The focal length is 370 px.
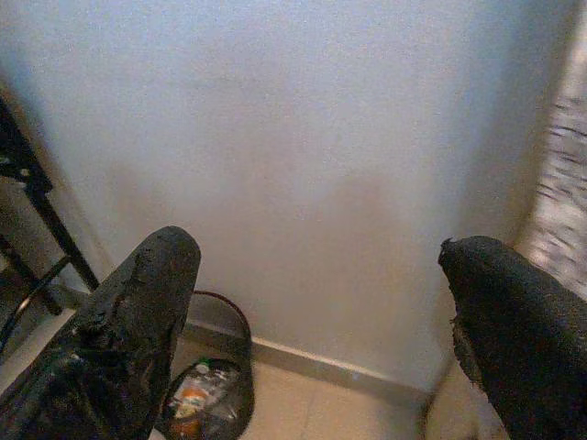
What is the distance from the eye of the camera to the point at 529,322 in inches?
2.70

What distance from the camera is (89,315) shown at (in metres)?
0.063

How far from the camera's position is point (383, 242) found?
536 mm

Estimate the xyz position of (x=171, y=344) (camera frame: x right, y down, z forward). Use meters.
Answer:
(-0.025, 0.026, 0.078)

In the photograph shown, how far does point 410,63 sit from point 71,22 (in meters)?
0.412

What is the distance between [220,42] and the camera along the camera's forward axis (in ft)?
1.386

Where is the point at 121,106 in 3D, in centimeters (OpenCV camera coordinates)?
(-24.1, -15.8, 52.9)

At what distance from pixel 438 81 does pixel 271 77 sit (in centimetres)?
18.2

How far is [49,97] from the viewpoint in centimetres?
56.2

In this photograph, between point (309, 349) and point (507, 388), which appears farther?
point (309, 349)

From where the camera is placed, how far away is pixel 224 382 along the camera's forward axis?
0.791 m

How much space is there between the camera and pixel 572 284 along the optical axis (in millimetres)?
250

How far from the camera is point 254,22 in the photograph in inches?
15.63

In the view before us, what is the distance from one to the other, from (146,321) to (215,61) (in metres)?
0.427

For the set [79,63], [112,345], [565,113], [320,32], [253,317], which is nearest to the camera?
[112,345]

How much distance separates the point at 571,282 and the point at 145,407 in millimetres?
281

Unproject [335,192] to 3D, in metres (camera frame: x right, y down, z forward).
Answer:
(0.058, -0.036, 0.506)

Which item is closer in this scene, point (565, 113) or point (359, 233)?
point (565, 113)

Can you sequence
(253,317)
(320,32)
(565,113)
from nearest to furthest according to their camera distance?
(565,113), (320,32), (253,317)

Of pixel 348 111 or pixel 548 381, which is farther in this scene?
pixel 348 111

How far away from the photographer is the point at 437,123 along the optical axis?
0.403 metres

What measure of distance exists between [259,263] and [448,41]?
1.471ft

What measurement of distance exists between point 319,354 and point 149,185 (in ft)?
1.641
